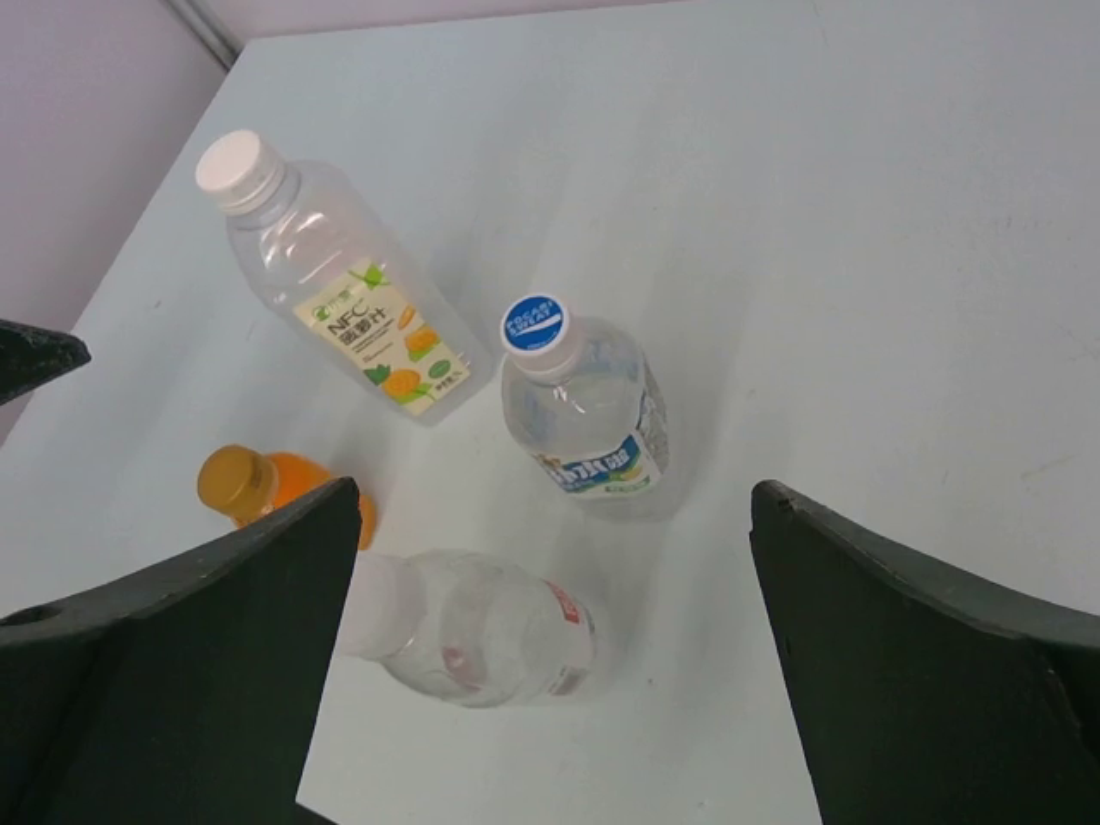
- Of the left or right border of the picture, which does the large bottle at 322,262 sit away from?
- right
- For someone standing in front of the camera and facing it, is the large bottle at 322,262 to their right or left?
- right
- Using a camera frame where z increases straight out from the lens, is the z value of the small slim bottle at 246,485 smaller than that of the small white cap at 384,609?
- no
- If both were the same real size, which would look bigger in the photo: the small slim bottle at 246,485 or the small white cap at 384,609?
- the small white cap
